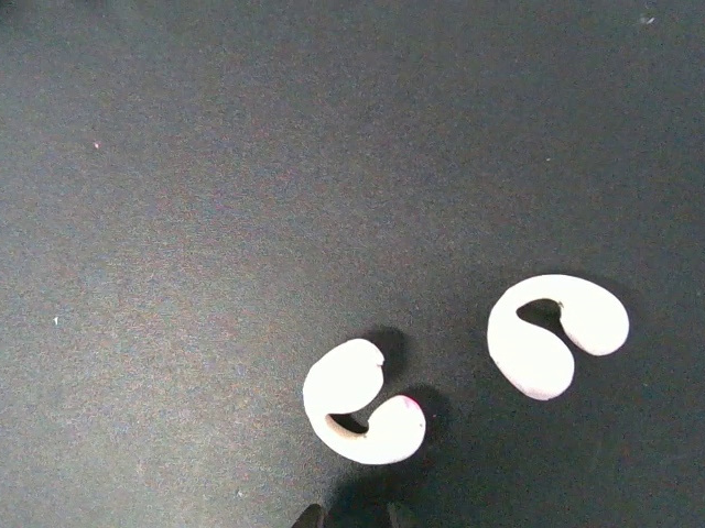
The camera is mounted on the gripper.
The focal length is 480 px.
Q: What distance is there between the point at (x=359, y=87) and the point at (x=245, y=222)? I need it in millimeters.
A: About 43 millimeters
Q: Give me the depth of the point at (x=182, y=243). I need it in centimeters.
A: About 12.0 centimeters
